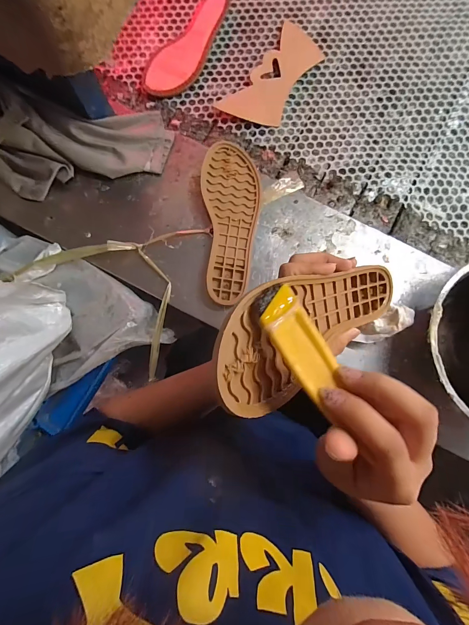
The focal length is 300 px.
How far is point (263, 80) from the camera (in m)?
0.487
